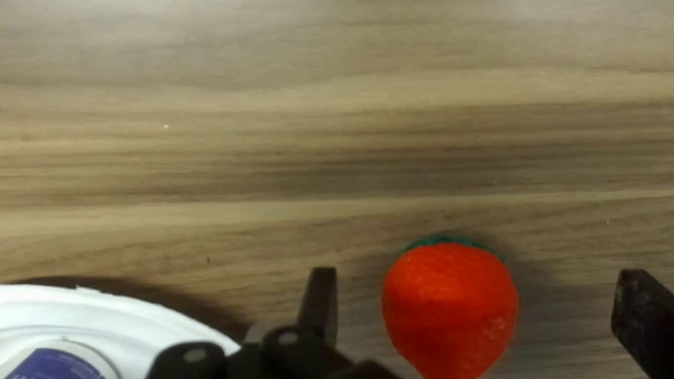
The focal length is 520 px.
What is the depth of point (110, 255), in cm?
19.3
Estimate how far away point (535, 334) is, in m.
0.203
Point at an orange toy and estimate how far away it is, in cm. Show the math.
Location: (449, 307)
Opposite edges: (400, 256), (499, 358)
Apparent size = √((499 − 400)² + (358 − 256)²) = 142 px
Real size ≈ 4.5 cm
Depth = focal length × real size / apparent size = 520 × 4.5 / 142 = 16.5 cm
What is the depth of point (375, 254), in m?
0.193
